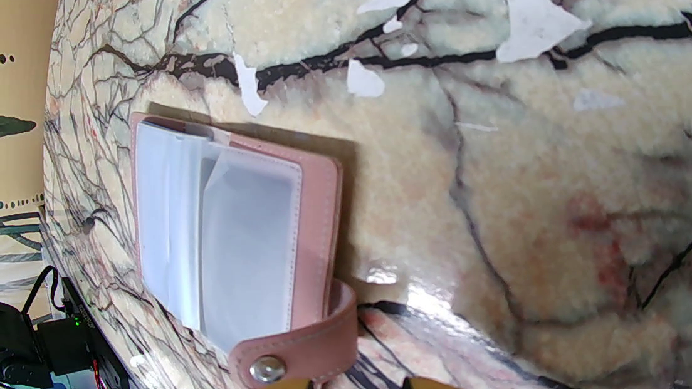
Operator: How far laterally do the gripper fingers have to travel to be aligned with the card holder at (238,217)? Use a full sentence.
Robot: Relative to the jaws, the side-to-side position of the card holder at (238,217) is 4.9 centimetres left.
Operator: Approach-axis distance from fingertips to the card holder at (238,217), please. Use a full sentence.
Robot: The fingertips would draw even with the card holder at (238,217) after a forward move of 6.7 centimetres.
